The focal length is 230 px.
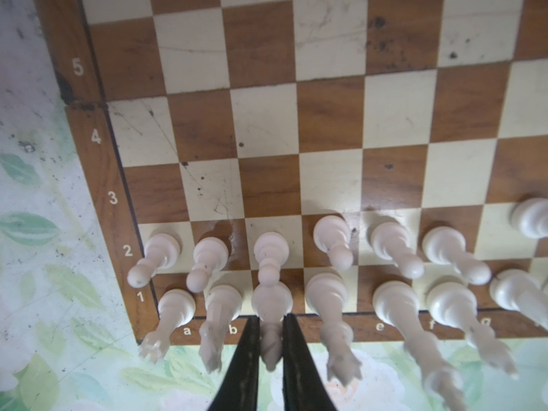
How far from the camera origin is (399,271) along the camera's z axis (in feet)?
0.360

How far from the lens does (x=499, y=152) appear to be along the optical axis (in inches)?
3.58

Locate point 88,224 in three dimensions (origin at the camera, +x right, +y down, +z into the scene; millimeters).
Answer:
(-103, 10, 128)

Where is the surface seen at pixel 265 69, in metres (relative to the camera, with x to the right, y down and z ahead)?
(-0.003, -0.048, 0.085)

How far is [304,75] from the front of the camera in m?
0.086

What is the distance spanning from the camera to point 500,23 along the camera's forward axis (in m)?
0.078

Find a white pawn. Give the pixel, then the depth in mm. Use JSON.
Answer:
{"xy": [271, 248], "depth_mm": 98}

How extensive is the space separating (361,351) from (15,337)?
230mm

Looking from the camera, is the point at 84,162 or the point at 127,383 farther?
the point at 127,383

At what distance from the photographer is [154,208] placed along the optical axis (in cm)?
10.5

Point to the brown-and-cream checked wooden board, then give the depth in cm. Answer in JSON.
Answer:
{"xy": [329, 117], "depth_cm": 9.0}

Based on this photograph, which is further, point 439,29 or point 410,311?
point 410,311

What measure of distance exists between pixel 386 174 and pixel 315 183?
0.096 ft

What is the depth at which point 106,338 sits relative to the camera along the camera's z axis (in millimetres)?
154

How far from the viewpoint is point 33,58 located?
0.103 meters

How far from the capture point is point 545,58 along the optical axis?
0.264ft

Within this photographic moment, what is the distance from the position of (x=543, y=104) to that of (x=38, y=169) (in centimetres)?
22.7

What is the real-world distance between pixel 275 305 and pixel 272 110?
0.248ft

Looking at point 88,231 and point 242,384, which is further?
point 88,231
